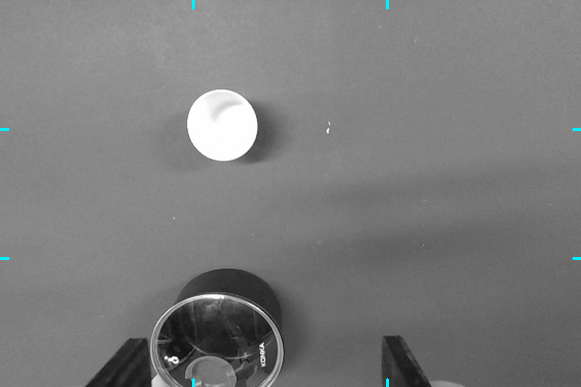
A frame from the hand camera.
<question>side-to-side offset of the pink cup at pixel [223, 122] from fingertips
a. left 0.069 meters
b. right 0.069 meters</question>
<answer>a</answer>
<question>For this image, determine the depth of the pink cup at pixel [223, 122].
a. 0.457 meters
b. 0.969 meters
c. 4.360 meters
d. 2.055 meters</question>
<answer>a</answer>
